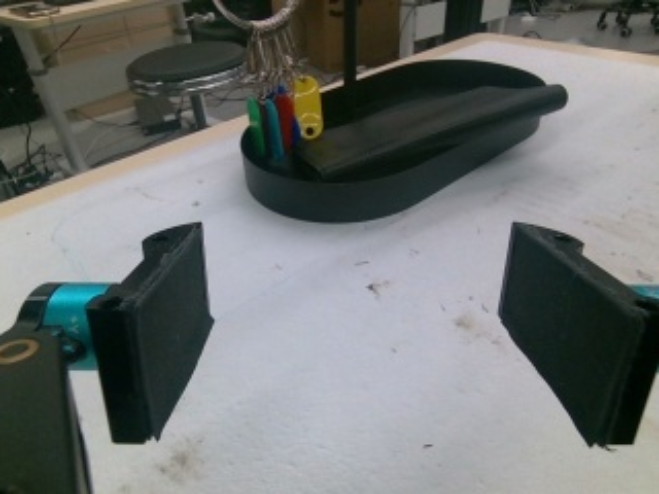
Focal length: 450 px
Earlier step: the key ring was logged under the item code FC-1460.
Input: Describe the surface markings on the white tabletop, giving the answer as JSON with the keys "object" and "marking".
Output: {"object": "white tabletop", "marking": "scattered dark specks and brownish smudges"}
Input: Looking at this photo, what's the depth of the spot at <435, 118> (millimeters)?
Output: About 322 mm.
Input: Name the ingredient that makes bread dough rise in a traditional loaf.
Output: Yeast
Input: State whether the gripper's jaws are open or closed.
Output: Open
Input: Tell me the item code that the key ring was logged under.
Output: The key ring was logged under the item code FC-1460.
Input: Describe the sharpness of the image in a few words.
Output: Slightly soft and grainy
